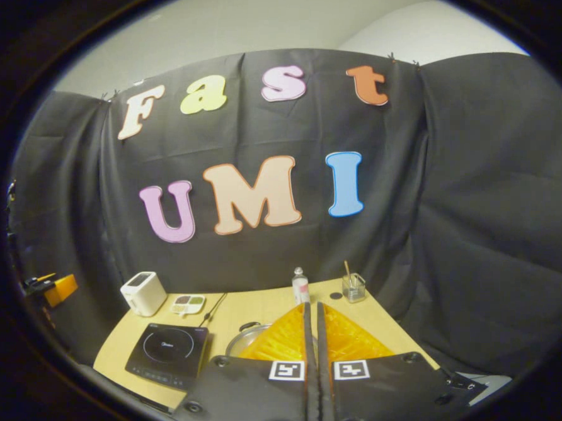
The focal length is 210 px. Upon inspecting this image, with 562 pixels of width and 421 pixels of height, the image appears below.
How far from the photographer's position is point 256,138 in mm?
803

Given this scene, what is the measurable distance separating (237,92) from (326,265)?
3.348 ft

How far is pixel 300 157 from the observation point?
823mm

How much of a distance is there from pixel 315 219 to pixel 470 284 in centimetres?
77.1

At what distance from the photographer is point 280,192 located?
84.2 cm

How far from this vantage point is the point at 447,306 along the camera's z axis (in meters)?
0.596

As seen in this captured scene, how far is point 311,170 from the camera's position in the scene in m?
0.835

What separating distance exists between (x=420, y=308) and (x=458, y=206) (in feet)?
2.168

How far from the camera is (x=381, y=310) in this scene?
60.1cm

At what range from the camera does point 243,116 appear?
0.787 metres

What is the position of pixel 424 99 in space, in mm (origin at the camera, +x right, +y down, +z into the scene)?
(686, -666, 677)

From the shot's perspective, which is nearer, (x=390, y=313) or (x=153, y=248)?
(x=153, y=248)

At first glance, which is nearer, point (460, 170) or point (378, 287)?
point (460, 170)

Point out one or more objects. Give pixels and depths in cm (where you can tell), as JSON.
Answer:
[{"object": "small bottle", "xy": [300, 286], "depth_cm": 70.5}, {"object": "steel pot", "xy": [240, 340], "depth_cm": 49.5}, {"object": "stick", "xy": [348, 270]}, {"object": "black induction cooktop", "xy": [166, 355]}]

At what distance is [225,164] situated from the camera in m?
0.817

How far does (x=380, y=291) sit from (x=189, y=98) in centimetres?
156.0

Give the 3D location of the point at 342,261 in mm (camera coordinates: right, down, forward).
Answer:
(292, 278, 909)

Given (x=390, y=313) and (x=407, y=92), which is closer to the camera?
(x=407, y=92)
